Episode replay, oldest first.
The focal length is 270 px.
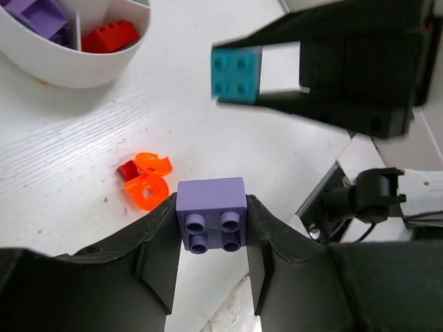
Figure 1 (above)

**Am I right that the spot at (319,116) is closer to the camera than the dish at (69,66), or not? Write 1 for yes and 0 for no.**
1

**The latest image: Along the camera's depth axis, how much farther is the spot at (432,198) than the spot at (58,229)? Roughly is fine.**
approximately 112 millimetres

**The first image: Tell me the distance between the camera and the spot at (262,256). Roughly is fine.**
approximately 79 millimetres

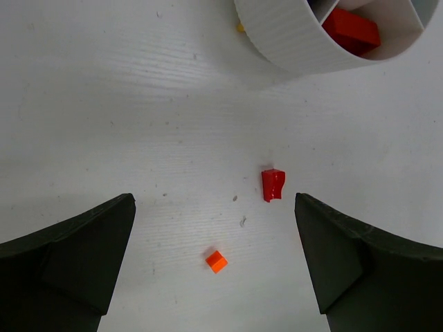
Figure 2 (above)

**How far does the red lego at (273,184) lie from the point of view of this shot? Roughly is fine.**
approximately 270 millimetres

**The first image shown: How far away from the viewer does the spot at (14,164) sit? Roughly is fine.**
approximately 271 millimetres

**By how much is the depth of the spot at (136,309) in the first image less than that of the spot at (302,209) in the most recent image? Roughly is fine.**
64 millimetres

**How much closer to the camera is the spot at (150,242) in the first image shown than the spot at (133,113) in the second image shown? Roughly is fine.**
134 millimetres

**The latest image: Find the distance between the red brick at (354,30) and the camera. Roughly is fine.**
approximately 199 millimetres

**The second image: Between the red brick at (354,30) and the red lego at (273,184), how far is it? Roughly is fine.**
approximately 145 millimetres

